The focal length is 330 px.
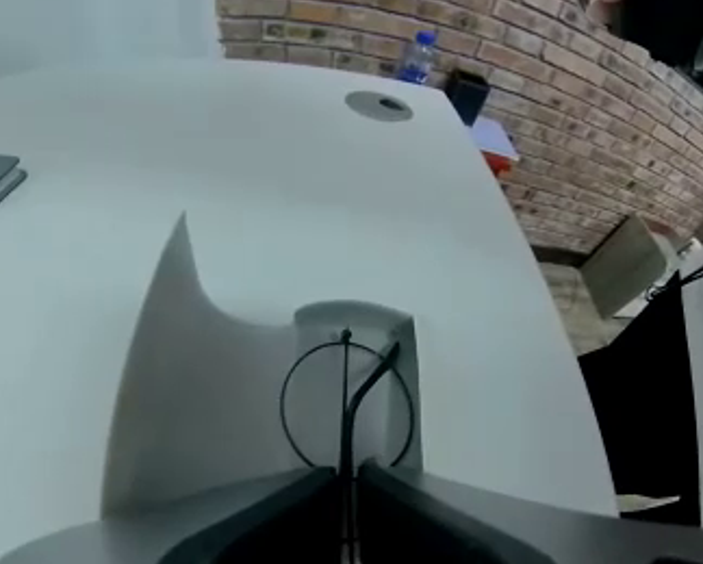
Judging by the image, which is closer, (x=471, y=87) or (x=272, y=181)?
(x=272, y=181)

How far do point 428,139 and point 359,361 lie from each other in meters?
0.213

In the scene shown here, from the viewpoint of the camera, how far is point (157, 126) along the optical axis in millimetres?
216

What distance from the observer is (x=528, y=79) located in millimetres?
872

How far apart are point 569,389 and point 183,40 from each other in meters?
0.945

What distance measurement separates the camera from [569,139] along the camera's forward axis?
1014 mm

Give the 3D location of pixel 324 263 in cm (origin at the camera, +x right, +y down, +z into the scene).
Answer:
(-1.4, -1.0, 17.1)

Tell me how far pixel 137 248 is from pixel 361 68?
0.902m

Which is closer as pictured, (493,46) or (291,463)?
(291,463)

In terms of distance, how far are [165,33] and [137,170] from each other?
0.676 metres

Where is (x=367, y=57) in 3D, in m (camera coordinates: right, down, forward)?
(0.047, -0.618, 0.814)

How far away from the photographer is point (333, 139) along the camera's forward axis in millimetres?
240

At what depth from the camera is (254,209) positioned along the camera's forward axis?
184 mm

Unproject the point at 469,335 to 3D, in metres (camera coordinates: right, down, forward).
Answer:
(0.061, 0.027, 0.161)

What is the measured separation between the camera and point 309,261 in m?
0.170

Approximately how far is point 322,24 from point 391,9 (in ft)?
0.595

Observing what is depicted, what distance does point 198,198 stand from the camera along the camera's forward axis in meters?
0.181

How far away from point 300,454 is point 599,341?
1709mm

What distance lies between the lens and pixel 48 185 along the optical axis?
0.166 m

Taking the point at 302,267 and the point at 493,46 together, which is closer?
the point at 302,267

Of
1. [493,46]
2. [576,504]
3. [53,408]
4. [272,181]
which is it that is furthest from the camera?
[493,46]

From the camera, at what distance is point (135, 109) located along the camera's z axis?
0.226 m

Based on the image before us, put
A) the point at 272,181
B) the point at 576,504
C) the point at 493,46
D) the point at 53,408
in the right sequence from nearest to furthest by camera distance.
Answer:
the point at 53,408
the point at 576,504
the point at 272,181
the point at 493,46
